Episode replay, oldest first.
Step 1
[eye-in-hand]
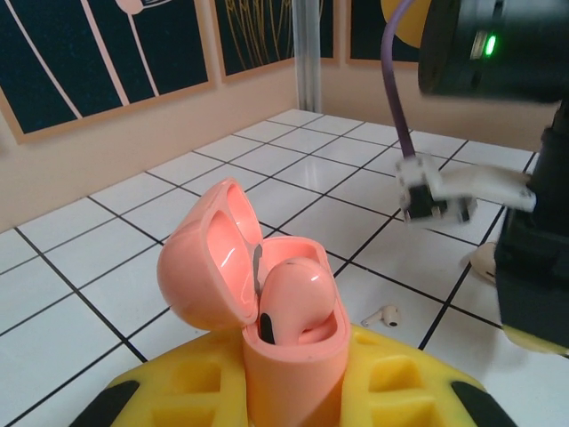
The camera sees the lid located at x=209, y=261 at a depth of 5.8 cm.
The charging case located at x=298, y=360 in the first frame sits 6.0 cm from the camera.
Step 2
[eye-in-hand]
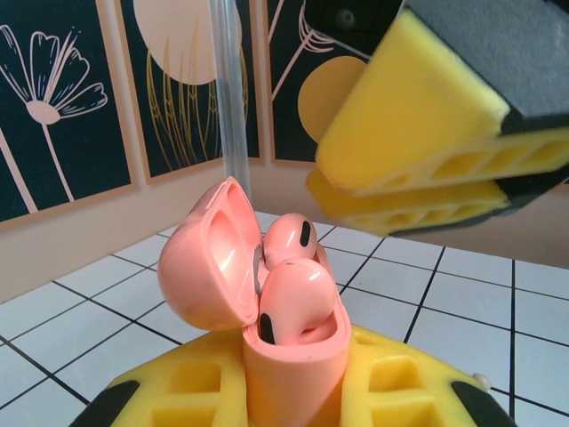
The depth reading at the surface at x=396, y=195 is 10.4 cm.
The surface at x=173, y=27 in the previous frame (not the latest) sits 56.0 cm from the camera.
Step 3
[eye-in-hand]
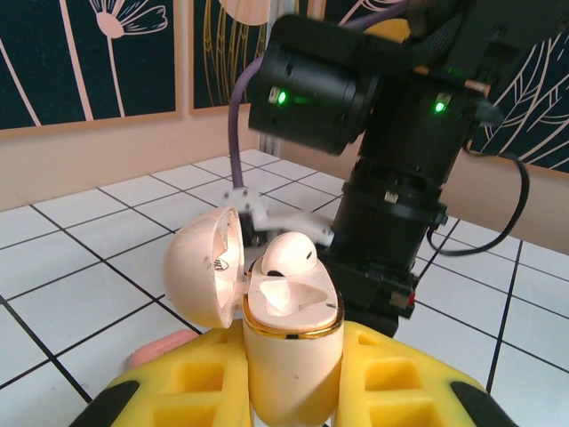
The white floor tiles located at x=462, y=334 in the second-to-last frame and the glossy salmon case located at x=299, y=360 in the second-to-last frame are 40.2 cm apart.
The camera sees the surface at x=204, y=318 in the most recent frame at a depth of 7.2 cm.
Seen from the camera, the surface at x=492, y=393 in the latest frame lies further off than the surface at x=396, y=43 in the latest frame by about 12.7 cm.
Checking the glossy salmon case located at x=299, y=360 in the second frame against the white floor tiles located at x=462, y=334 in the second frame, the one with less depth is the glossy salmon case.
